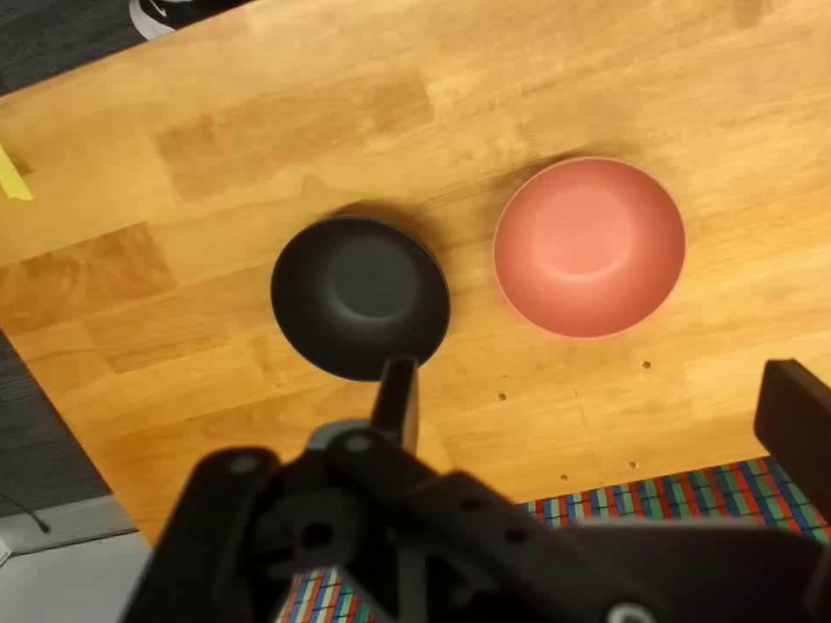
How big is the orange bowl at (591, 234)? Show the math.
Real size ≈ 16.9 cm
Edge pixels: (522, 314), (655, 181)
Size in the image = √((655 - 522)² + (314 - 181)²) = 188 px
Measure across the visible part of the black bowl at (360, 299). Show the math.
Real size ≈ 16.6 cm
Edge pixels: (280, 326), (438, 267)
Size in the image = √((438 - 280)² + (326 - 267)²) = 169 px
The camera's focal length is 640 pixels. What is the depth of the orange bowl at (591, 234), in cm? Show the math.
Depth = focal length · real size / size in the image = 640 · 16.9 / 188 = 57.5 cm
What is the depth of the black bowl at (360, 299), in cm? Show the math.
Depth = focal length · real size / size in the image = 640 · 16.6 / 169 = 62.9 cm
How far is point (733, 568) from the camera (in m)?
0.087
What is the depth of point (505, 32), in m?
0.549
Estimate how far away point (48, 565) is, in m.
1.865
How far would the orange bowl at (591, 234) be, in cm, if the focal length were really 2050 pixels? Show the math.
Depth = focal length · real size / size in the image = 2050 · 16.9 / 188 = 184.3 cm
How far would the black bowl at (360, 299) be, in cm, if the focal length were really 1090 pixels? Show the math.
Depth = focal length · real size / size in the image = 1090 · 16.6 / 169 = 107.1 cm
